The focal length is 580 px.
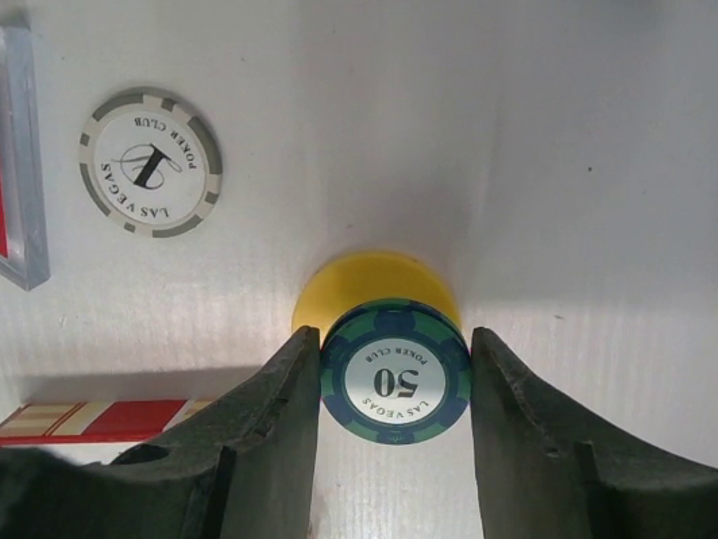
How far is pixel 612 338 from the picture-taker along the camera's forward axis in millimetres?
166

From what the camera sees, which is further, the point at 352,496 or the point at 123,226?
the point at 352,496

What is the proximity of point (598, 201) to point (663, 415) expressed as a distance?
0.072 meters

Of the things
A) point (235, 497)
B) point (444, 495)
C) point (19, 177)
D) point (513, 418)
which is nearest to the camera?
point (235, 497)

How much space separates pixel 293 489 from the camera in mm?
94

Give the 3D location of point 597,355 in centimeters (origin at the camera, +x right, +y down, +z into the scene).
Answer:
(7.1, 2.6, 16.8)

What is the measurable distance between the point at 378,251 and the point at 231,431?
0.090 m

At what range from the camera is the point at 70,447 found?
0.180 m

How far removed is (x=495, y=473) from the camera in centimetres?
9.8

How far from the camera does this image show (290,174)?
162 mm

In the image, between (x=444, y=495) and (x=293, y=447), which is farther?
(x=444, y=495)

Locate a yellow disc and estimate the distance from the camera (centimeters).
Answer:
(367, 285), 16.0 centimeters

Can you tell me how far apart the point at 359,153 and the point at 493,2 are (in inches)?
1.99

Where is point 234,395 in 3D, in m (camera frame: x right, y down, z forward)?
(-0.021, 0.021, 0.099)

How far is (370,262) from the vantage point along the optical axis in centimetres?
16.4

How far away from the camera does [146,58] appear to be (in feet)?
0.517

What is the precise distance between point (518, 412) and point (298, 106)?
0.337 ft

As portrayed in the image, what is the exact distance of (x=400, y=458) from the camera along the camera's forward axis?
18.9 cm
